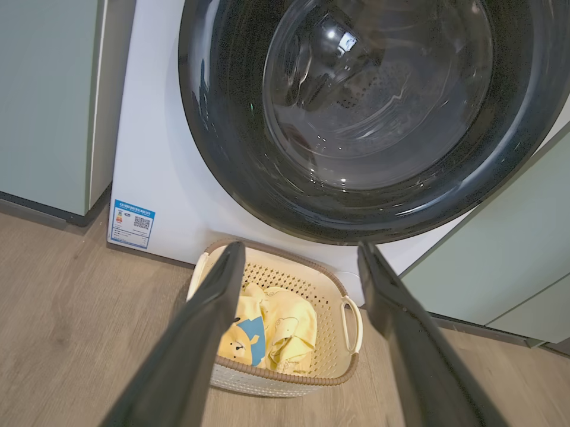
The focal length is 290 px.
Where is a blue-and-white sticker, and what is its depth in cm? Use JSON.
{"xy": [131, 223], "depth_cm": 53.7}
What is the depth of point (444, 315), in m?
0.807
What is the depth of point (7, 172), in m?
0.453
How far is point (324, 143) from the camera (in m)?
0.451
